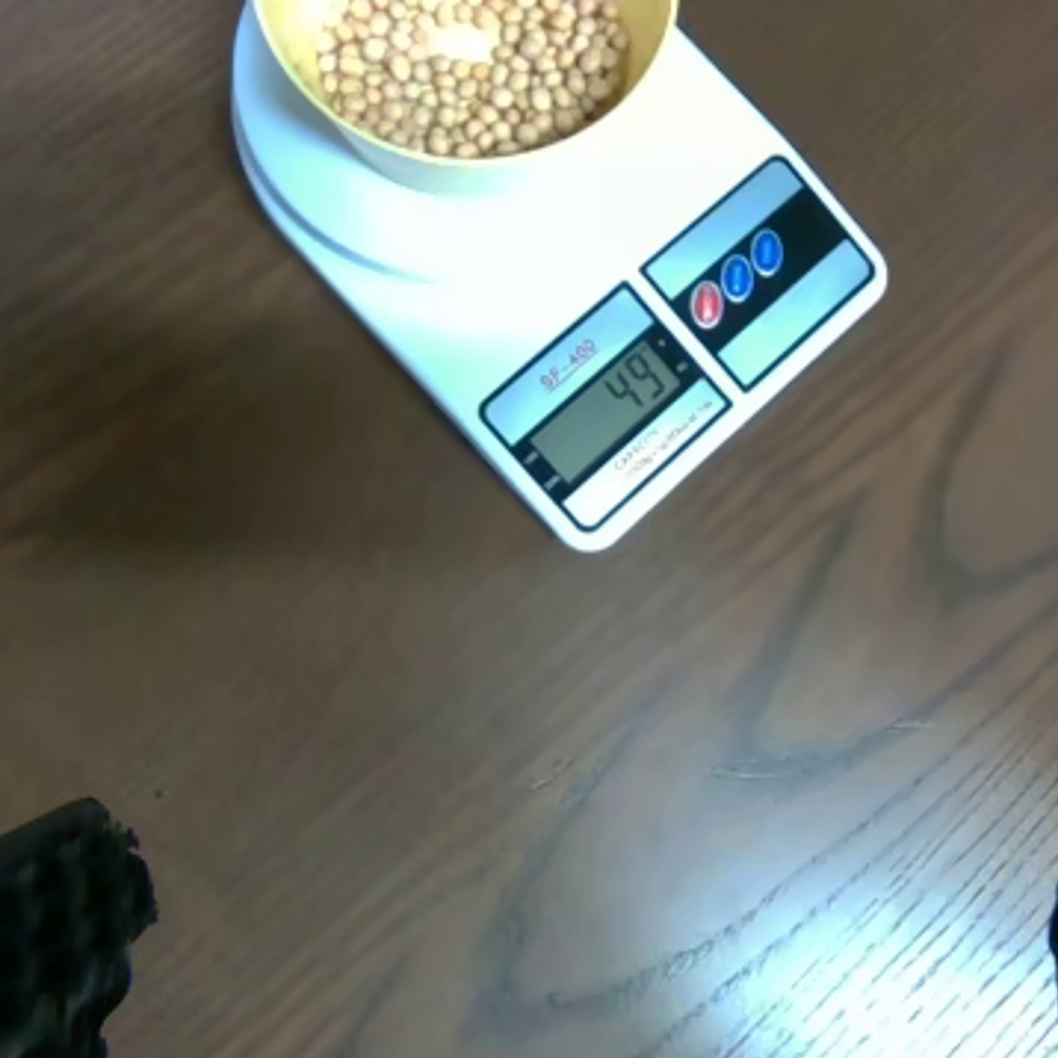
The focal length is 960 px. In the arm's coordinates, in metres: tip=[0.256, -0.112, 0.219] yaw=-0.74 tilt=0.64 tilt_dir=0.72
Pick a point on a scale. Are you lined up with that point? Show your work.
Scale: pixel (660, 326)
Where the gripper would land if lowered straight down: (548, 758)
Gap right in the image ≈ 0.035 m
Gap up in the image ≈ 0.144 m
Image right, in the arm's axes = (cos(yaw), sin(yaw)) = (cos(-0.74), sin(-0.74)) = (0.738, -0.674)
Image up, in the arm's axes = (-sin(yaw), cos(yaw)) = (0.674, 0.738)
Move = gap right × image right + gap up × image up = 0.035 × (0.738, -0.674) + 0.144 × (0.674, 0.738) = (0.123, 0.083) m
New position = tip + move = (0.256, -0.112) + (0.123, 0.083) = (0.379, -0.029) m
Length of the move = √(0.123² + 0.083²) = 0.148 m
Lined up (within 0.02 m)? 0.148 ≥ 0.02, so no
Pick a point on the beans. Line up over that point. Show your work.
Beans: pixel (468, 69)
Where the gripper would land if lowered straight down: (548, 758)
Gap right in the image ≈ -0.029 m
Gap up in the image ≈ 0.212 m
Image right, in the arm's axes = (cos(yaw), sin(yaw)) = (cos(-0.74), sin(-0.74)) = (0.738, -0.674)
Image up, in the arm's axes = (-sin(yaw), cos(yaw)) = (0.674, 0.738)
Move = gap right × image right + gap up × image up = -0.029 × (0.738, -0.674) + 0.212 × (0.674, 0.738) = (0.121, 0.176) m
New position = tip + move = (0.256, -0.112) + (0.121, 0.176) = (0.377, 0.064) m
Length of the move = √(0.121² + 0.176²) = 0.214 m
Lined up before moving (within 0.02 m)? 0.214 ≥ 0.02, so no
